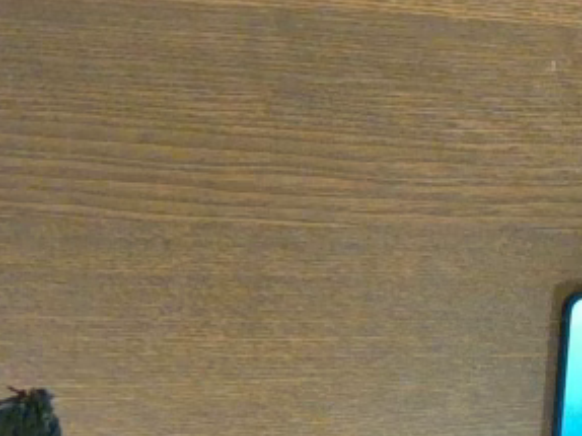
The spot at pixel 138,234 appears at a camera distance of 31.5 centimeters.
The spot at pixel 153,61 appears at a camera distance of 32.0 centimeters.
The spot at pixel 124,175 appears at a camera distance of 31.6 centimeters.
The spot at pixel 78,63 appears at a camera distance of 31.9 centimeters.
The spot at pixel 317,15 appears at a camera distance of 32.3 centimeters.
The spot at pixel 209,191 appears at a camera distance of 31.6 centimeters.
